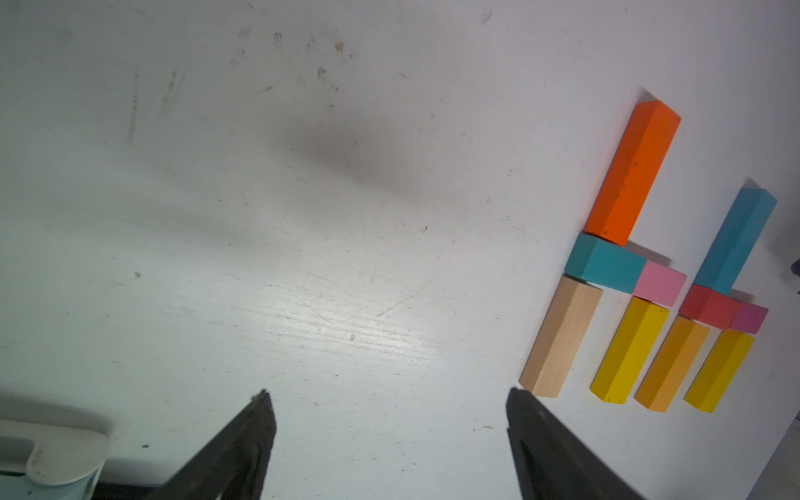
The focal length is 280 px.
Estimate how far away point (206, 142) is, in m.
0.127
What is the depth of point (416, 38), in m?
0.141
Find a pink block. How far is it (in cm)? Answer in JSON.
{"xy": [659, 285], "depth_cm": 22.4}
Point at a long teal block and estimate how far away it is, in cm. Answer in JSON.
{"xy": [601, 263], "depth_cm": 19.7}
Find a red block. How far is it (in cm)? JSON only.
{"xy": [706, 306], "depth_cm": 25.4}
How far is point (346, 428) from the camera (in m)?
0.187
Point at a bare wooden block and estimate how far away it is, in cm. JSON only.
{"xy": [576, 299], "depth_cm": 20.0}
